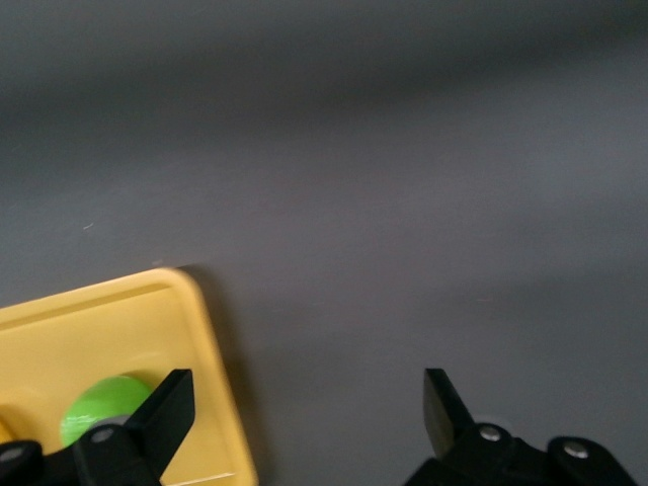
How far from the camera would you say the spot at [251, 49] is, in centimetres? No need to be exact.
37 cm
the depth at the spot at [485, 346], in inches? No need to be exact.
15 in
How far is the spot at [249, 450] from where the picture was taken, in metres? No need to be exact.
0.41 m
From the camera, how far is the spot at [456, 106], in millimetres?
362 mm
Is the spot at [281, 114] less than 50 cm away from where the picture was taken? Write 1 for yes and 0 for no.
1
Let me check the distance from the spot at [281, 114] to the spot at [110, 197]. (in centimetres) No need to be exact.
19 cm
